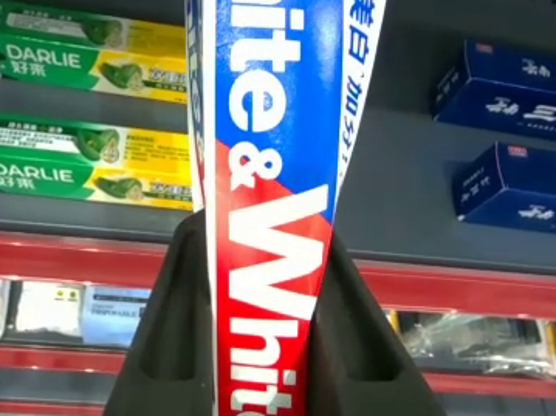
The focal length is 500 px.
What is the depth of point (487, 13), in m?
0.501
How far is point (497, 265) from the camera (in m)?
0.389
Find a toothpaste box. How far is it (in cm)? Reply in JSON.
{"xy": [13, 153], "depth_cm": 31.8}
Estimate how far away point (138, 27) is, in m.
0.371
